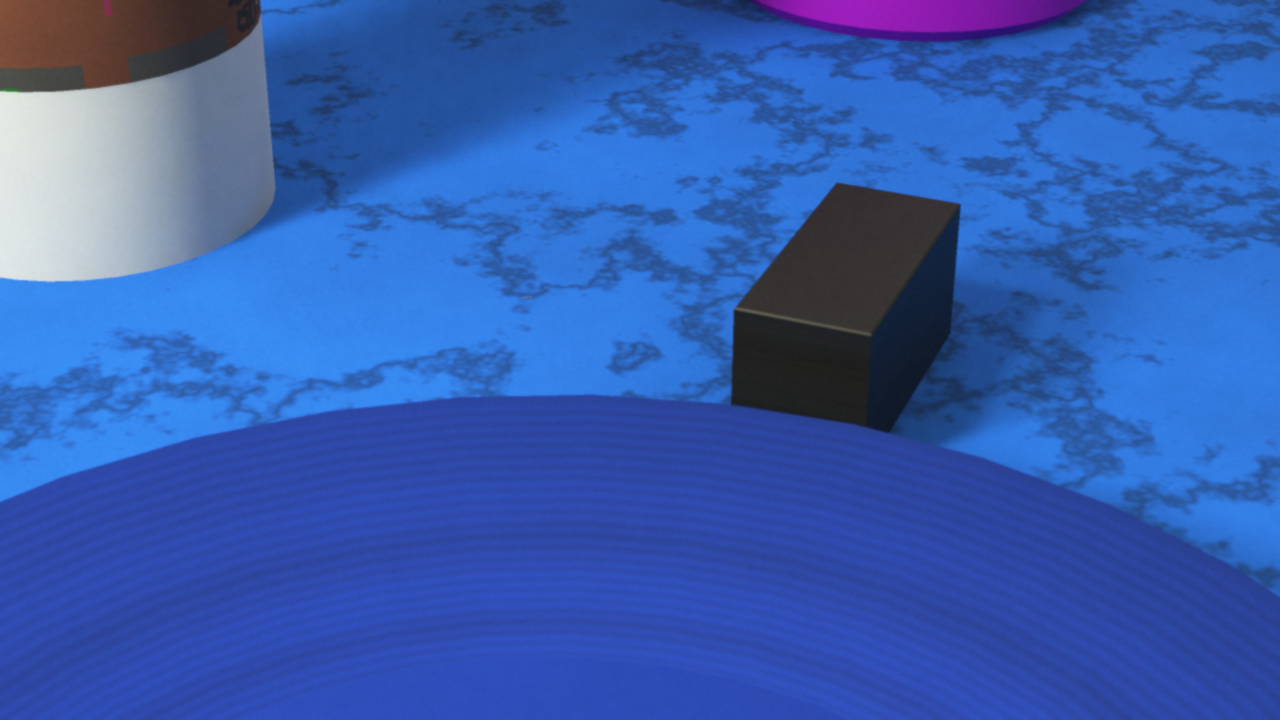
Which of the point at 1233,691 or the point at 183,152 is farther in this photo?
the point at 183,152

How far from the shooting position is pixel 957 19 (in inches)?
21.53

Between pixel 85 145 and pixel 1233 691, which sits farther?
pixel 85 145

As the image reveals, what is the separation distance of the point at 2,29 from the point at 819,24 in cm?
22.0

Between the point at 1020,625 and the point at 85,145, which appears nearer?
the point at 1020,625

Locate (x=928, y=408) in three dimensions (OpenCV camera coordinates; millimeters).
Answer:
(51, 9, 395)

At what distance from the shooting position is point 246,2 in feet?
1.447

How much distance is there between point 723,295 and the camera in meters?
0.433

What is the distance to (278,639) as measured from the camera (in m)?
0.322

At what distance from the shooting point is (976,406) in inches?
15.60

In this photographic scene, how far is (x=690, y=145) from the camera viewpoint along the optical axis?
1.629 ft

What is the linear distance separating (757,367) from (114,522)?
0.357 feet

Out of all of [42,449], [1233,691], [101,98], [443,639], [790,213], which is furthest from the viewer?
[790,213]

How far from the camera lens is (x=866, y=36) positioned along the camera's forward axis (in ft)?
1.820

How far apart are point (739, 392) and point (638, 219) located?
9.4 centimetres

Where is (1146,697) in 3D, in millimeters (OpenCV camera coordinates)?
(69, 46, 304)

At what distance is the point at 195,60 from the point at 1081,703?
21.9cm

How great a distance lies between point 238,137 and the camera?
447mm

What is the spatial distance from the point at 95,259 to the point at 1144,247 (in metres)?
0.211

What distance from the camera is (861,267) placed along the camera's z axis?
0.383 metres

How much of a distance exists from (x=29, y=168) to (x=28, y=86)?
17 millimetres

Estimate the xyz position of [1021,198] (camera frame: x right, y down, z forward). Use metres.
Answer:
(0.081, -0.034, 0.473)

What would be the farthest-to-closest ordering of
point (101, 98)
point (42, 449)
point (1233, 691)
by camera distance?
point (101, 98), point (42, 449), point (1233, 691)
